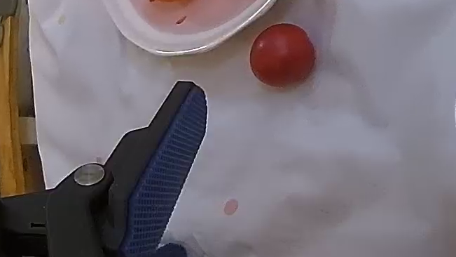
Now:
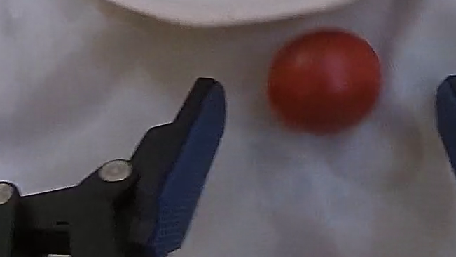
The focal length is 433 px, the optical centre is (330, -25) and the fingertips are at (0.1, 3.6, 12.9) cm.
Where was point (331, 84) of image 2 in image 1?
[279, 54]
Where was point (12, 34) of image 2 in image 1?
[128, 102]
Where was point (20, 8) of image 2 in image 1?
[128, 87]
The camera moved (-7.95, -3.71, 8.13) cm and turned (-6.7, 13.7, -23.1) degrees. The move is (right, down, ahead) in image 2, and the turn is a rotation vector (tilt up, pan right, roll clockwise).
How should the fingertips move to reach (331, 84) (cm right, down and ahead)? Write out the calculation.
In image 1: (279, 54)
Lens distortion: small
Corrected for the turn = (279, 54) rotated by (6.7, -13.7, 23.1) degrees = (154, -42)
Parallax in x = 154 − 331 = -177 px
Pixels from centre = 154 − 330 = -176 px
Depth = (focal length × move right − pixels from centre × move ahead) ÷ parallax = (433 × (-7.95) − (-176) × 8.13) ÷ (-177) = (-3442.35 − (-1430.88)) ÷ (-177) = -2011.47 ÷ (-177) = 11.4 cm
Right of the camera = (x − centre x) × depth ÷ focal length = (331 − 330) × 11.4 ÷ 433 = 0.0 cm
Down from the camera = (y − centre y) × depth ÷ focal length = (84 − (-25)) × 11.4 ÷ 433 = 2.9 cm
From the fingertips = (right, down, depth) − fingertips = (0.0, 2.9, 11.4) − (0.1, 3.6, 12.9) = (-0.1, -0.7, -1.5) cm
Between the fingers? maybe
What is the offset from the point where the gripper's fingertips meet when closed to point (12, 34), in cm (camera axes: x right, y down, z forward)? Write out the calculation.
In image 1: (128, 102)
Lens distortion: too large to triangulate
Depth by eye ≈ 14.4 cm
Right of the camera ≈ -13.3 cm
Down from the camera ≈ 2.4 cm
From the fingertips = (right, down, depth) − fingertips = (-13.3, 2.4, 14.4) − (0.1, 3.6, 12.9) = (-13.4, -1.2, 1.5) cm
Between the fingers? no
